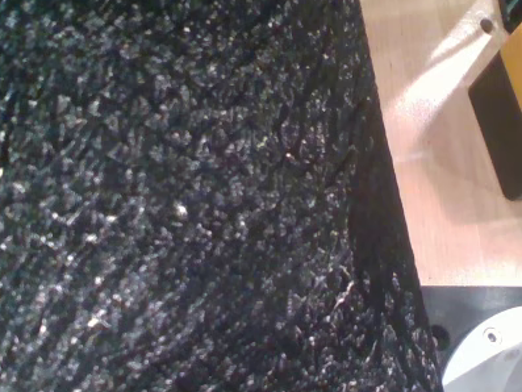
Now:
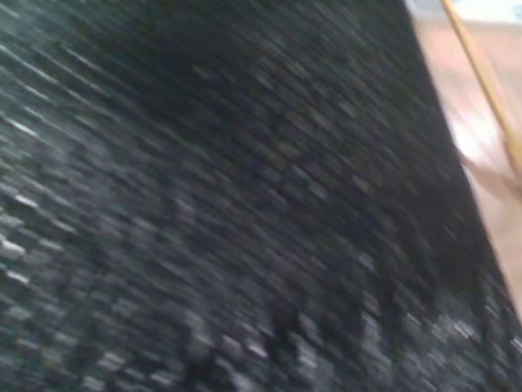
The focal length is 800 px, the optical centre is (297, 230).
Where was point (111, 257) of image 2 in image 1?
out of view
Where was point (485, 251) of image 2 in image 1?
out of view
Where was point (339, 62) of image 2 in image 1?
out of view
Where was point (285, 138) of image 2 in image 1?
out of view
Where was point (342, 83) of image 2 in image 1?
out of view
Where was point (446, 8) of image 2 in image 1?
out of view
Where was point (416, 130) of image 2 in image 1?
out of view
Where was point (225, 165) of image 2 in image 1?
out of view
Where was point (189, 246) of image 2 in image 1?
out of view
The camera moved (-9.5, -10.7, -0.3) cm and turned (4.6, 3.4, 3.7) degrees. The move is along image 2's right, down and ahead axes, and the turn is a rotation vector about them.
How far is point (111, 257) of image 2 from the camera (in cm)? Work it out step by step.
Match in image 1: out of view, so can't triangulate
Depth by eye ≈ 28.8 cm
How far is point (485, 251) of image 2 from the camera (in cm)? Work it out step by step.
Match in image 1: out of view, so can't triangulate
Depth by eye ≈ 34.9 cm
